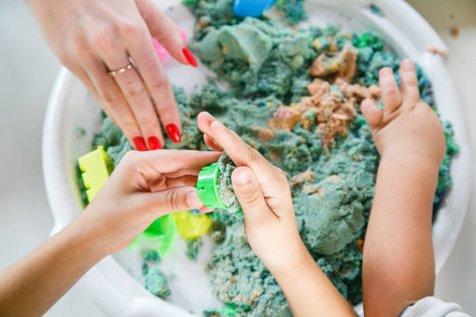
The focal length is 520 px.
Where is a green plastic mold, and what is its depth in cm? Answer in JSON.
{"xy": [209, 187], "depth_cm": 40.3}
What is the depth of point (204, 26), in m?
0.606
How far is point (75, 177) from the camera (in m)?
0.547
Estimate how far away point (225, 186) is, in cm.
40.2
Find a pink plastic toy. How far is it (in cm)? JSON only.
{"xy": [162, 50], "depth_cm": 58.6}
